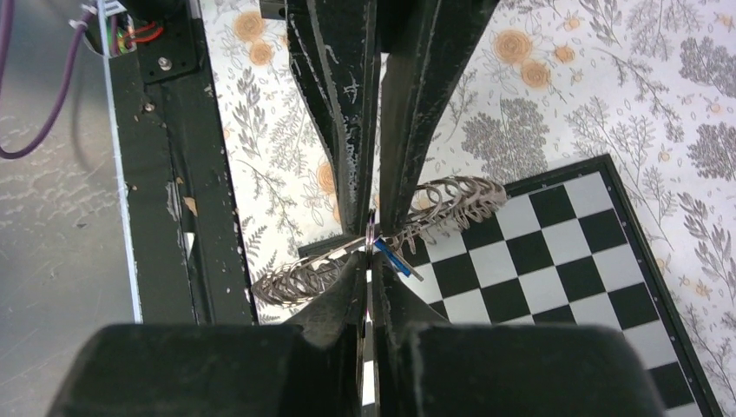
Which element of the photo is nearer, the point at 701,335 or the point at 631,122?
the point at 701,335

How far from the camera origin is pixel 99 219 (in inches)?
16.55

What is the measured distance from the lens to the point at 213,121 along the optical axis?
427 mm

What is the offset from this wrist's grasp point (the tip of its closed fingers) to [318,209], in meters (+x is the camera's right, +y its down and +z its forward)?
(-0.056, -0.021, 0.249)

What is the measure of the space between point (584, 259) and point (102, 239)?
1.649ft

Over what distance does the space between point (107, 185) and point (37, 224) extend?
93mm

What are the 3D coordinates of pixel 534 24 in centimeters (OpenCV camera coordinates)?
(17.8, -20.6, 40.8)

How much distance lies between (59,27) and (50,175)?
19.5cm

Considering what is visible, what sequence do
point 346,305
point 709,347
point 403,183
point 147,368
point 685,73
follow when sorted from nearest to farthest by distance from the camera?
point 147,368, point 346,305, point 403,183, point 709,347, point 685,73

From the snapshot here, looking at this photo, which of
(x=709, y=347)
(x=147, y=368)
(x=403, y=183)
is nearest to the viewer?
(x=147, y=368)

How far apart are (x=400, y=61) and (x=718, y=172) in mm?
403

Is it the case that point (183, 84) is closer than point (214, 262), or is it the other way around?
point (214, 262)

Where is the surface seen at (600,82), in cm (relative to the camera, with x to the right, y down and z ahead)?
(24.0, -13.7, 39.0)

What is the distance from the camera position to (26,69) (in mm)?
465

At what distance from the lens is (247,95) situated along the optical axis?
0.428m

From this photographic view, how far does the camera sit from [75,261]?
0.415 meters

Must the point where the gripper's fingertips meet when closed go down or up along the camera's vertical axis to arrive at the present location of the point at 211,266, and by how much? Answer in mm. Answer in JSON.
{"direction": "down", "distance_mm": 39}

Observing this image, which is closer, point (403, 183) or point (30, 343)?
point (403, 183)

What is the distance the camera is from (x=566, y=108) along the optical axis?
389mm

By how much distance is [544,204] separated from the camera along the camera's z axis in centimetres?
35.6

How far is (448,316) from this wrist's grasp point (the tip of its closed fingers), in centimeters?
22.5

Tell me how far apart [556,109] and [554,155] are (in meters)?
0.050

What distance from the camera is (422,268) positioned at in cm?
35.8

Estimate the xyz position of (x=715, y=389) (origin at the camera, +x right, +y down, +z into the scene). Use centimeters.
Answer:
(31.0, 15.9, 33.5)

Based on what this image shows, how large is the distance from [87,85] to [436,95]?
51.3cm

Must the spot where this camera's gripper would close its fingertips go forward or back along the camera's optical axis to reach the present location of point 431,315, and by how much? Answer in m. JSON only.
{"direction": "back", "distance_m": 0.066}

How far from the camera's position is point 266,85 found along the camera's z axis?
0.428 m
